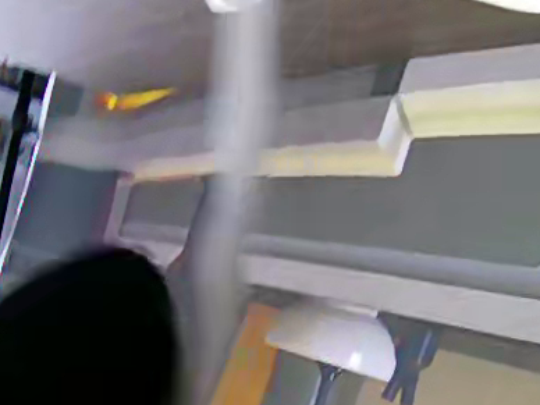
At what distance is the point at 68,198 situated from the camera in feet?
3.22

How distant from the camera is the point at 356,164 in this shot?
58.7cm

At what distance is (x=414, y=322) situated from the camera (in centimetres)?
49.7

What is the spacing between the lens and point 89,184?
0.95 metres

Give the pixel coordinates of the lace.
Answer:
(237, 164)

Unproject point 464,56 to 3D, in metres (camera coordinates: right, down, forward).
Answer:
(0.126, -0.093, 0.525)

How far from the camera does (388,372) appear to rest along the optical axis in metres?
0.50

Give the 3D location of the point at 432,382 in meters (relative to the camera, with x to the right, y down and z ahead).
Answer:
(0.100, 0.113, 0.473)

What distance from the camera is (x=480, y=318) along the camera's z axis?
0.46m

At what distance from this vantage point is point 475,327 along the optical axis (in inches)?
18.02

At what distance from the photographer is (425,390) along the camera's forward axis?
475 millimetres
